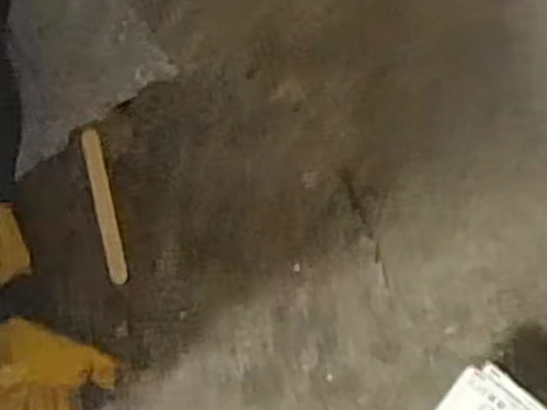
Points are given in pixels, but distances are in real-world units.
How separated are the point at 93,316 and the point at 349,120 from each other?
228 mm

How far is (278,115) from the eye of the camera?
622 millimetres

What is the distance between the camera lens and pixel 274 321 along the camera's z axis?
58.6 cm

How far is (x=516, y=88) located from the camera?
2.007 feet

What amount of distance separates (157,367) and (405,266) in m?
0.185

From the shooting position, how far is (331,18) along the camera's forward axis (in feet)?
2.076

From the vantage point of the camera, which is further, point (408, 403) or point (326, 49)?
point (326, 49)

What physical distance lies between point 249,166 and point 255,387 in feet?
0.514

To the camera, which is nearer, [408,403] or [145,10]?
[408,403]

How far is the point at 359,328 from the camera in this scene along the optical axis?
584 mm

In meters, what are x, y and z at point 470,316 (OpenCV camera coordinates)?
(0.137, 0.077, 0.582)

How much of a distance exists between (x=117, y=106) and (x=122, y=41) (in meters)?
0.054

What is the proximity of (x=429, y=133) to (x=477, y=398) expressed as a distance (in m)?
0.215

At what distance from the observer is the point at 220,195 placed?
24.16 inches

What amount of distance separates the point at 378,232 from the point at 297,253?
59 millimetres

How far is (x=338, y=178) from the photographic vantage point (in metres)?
0.612

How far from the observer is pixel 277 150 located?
0.618 m

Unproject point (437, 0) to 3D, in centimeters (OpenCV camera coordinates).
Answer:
(12.3, -15.3, 62.7)

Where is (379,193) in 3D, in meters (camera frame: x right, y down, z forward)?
(0.077, -0.008, 0.607)

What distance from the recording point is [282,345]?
1.912 ft
